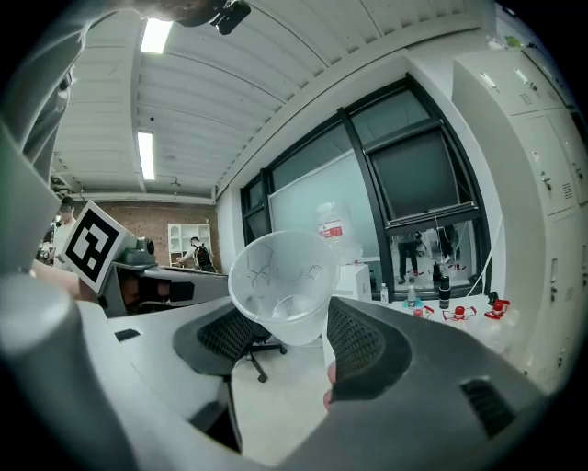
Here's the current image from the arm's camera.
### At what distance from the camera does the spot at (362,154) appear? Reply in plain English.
121 cm from the camera.

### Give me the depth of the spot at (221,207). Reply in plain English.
Somewhere near 330 cm.

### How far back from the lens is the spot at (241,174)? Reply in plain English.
About 257 cm.

